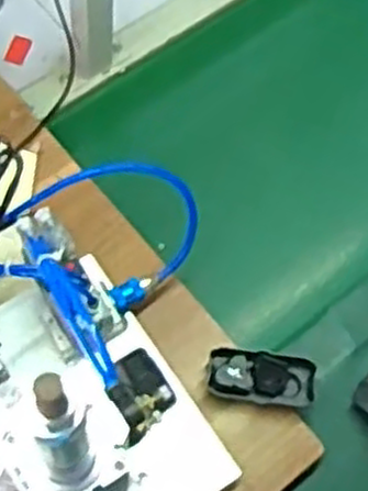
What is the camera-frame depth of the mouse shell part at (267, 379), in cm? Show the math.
Opposite edges: (206, 373), (314, 383)
Actual size parallel to the image plane ≈ 11.1 cm
Apparent size = √((314 - 206)² + (383 - 373)²) = 108 px
Focal length ≈ 850 px
Depth = focal length · actual size / apparent size = 850 · 11.1 / 108 = 87.4 cm
